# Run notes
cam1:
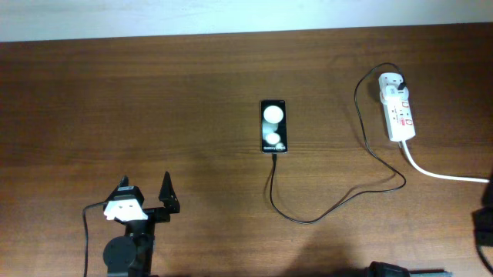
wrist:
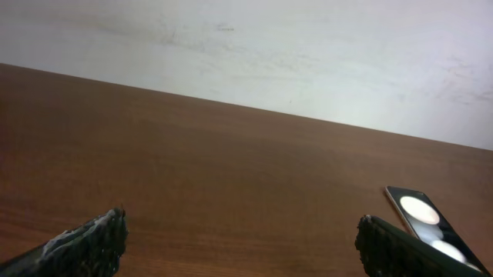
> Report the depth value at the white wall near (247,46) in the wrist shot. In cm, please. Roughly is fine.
56
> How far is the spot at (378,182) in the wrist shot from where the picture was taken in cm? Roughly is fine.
45
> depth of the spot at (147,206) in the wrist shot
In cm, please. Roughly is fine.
31
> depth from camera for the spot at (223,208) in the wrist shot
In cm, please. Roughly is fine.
33
